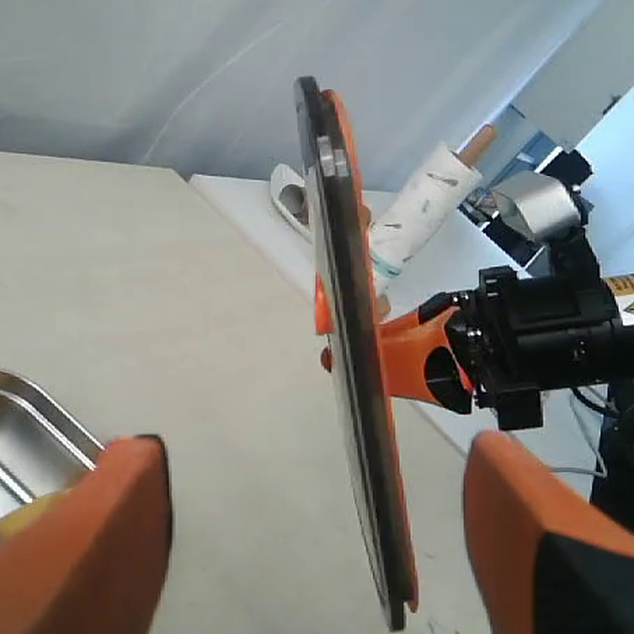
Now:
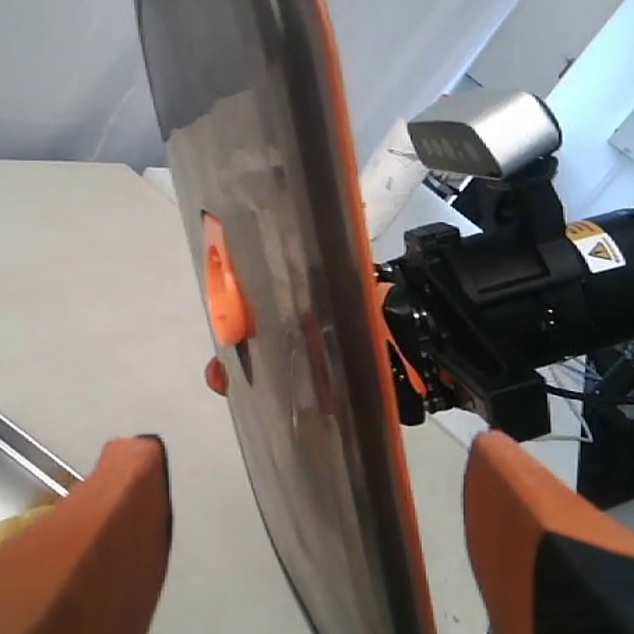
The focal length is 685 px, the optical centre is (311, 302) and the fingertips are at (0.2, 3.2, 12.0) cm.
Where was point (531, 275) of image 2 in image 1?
[564, 314]
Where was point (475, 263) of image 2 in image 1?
[522, 299]
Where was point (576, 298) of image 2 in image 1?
[605, 340]
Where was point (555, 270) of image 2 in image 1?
[585, 312]
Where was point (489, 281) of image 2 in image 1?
[530, 314]
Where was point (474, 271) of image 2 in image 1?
[520, 305]
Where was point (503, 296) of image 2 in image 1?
[538, 327]
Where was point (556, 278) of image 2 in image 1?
[584, 318]
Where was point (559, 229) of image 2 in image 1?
[594, 280]
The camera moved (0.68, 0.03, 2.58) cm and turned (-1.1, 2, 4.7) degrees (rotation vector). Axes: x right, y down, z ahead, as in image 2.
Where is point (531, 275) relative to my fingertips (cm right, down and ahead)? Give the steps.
In image 1: (564, 314)
Lens distortion: small
With the camera's turn undone = (564, 314) rotated by (1.1, -2, -4.7) degrees = (537, 281)
Disparity in x = 537 - 531 = 6 px, too small to triangulate
Depth by eye ≈ 31.7 cm
Right of the camera = (x - centre x) * depth / focal length = (531 - 311) * 31.7 / 685 = 10.2 cm
Down from the camera = (y - centre y) * depth / focal length = (275 - 302) * 31.7 / 685 = -1.2 cm
From the fingertips = (right, down, depth) - fingertips = (10.2, -1.2, 31.7) - (0.2, 3.2, 12.0) = (10.0, -4.4, 19.7) cm
Between the fingers? no
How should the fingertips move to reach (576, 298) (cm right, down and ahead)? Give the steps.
In image 1: (605, 340)
Lens distortion: small
With the camera's turn undone = (605, 340) rotated by (1.1, -2, -4.7) degrees = (579, 304)
Disparity in y = 304 - 298 = 6 px, too small to triangulate
Depth by eye ≈ 31.6 cm
Right of the camera = (x - centre x) * depth / focal length = (576 - 311) * 31.6 / 685 = 12.2 cm
Down from the camera = (y - centre y) * depth / focal length = (298 - 302) * 31.6 / 685 = -0.2 cm
From the fingertips = (right, down, depth) - fingertips = (12.2, -0.2, 31.6) - (0.2, 3.2, 12.0) = (12.0, -3.4, 19.6) cm
Between the fingers? no
